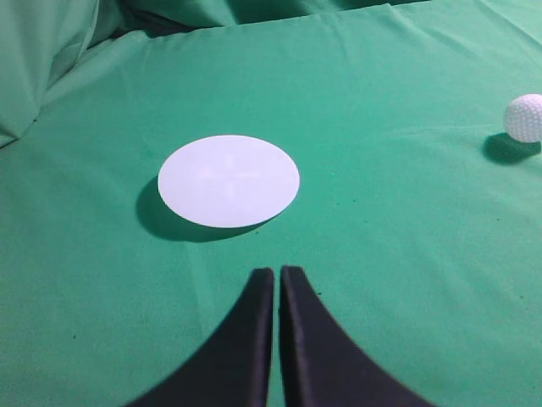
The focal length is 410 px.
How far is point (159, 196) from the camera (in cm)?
31.9
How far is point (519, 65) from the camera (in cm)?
41.9
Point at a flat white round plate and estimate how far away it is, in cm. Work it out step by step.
Location: (229, 181)
Edge pixels: (157, 181), (300, 181)
Size in the image = 300 − 157 = 143 px
Real size ≈ 11.0 cm
Depth = focal length × real size ÷ size in the image = 410 × 11.0 ÷ 143 = 31.5 cm
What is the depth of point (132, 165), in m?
0.35
